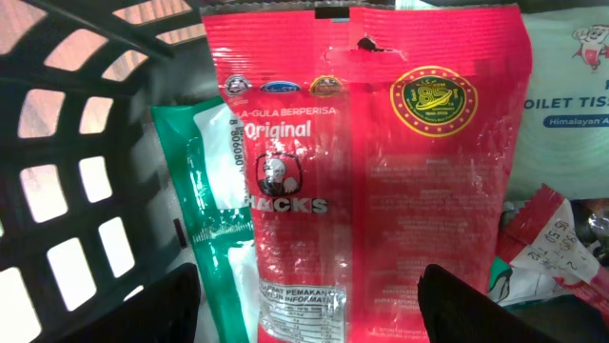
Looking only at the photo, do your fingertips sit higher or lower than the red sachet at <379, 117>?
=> lower
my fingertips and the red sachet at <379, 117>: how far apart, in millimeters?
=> about 60 millimeters
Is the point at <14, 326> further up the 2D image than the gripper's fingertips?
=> no
